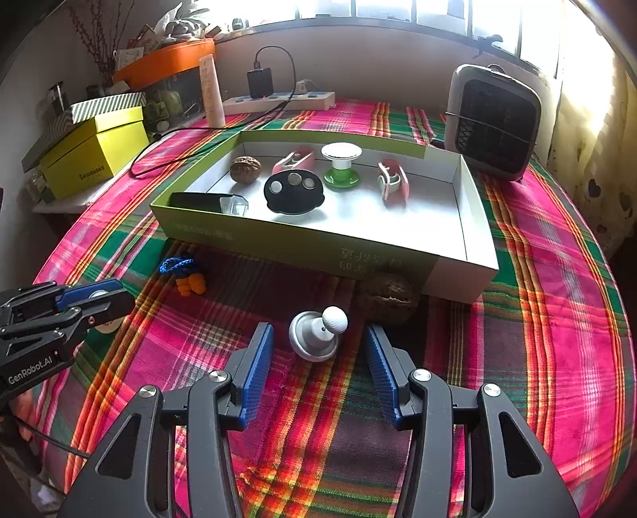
(1) What's the depth of the spot at (169, 195) in this frame in m? Just the number.
Solution: 0.173
(2) camera distance: the spot at (476, 225) less than the spot at (117, 213)?
Solution: Yes
(3) Which of the spot at (284, 386) and the spot at (135, 253) is the camera farther from?
Solution: spot at (135, 253)
(4) Under 0.09 m from the camera, the spot at (217, 206)?
Solution: No
(5) What distance is there between the spot at (169, 195) and the spot at (117, 213) in m? Just the number.
Solution: 0.137
(6) Range to the spot at (154, 232) in m? Just the number.
Solution: 0.193
(7) Any idea how far the spot at (217, 206) is from the spot at (476, 225) in m? Just the number.
Solution: 0.185
